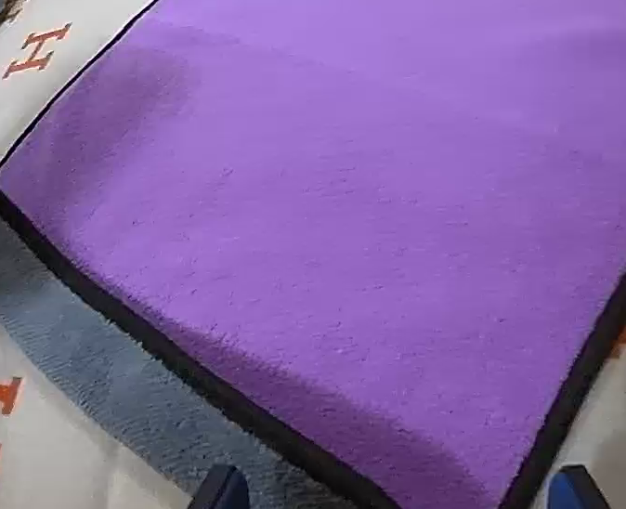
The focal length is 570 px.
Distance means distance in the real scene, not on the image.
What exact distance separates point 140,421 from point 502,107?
0.549 ft

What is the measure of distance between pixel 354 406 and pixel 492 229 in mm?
72

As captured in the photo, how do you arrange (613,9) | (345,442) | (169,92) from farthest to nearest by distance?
(169,92), (613,9), (345,442)

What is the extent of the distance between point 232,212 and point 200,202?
16mm

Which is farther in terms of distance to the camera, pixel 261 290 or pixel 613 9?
pixel 613 9

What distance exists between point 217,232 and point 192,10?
0.502 ft

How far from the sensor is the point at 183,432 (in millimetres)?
157

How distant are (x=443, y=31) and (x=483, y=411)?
0.161m

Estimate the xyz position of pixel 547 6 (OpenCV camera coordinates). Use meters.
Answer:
(0.099, -0.114, 0.221)

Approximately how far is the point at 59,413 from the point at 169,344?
64 mm

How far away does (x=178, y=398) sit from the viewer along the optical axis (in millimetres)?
160

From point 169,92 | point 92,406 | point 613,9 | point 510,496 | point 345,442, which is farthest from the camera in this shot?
point 169,92

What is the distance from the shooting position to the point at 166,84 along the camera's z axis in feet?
0.852

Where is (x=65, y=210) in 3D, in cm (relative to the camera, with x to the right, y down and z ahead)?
(-11.2, -2.2, 23.9)

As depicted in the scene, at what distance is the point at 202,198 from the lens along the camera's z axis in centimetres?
21.7

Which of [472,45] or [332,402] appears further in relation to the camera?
[472,45]

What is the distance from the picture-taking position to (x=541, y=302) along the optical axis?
0.530 feet

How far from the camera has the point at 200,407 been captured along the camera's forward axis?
0.154 meters

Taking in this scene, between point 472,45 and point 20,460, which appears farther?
point 472,45

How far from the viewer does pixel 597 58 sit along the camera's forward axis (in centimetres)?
20.0

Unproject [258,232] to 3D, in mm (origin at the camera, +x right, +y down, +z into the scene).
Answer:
(-19, -8, 202)

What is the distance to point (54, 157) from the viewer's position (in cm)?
26.1

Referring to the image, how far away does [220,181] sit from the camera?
0.219 metres
